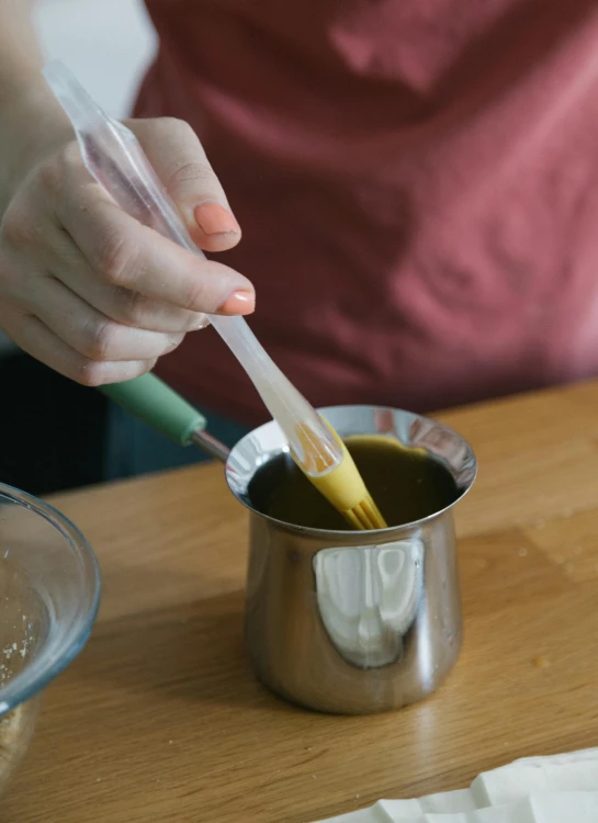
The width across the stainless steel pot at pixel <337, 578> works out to 4 in.
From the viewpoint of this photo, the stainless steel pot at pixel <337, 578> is 20 in away.
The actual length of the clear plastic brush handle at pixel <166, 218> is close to 7 in.
